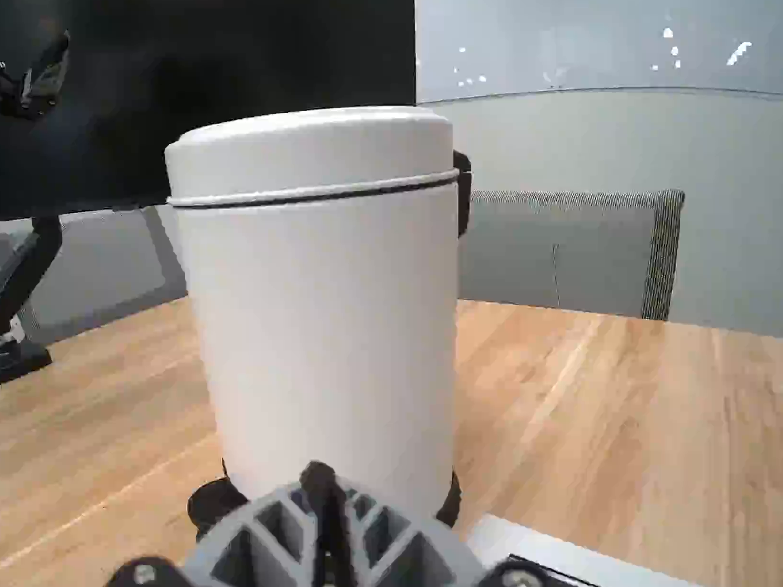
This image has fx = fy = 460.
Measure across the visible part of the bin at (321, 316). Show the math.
Physical size ≈ 14.8 cm
Opposite edges: (193, 314), (455, 310)
Size in pixels = sqrt((455 - 193)^2 + (314 - 310)^2) = 262 px
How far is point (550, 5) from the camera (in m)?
1.812
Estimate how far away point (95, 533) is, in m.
0.347
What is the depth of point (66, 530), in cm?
35.0
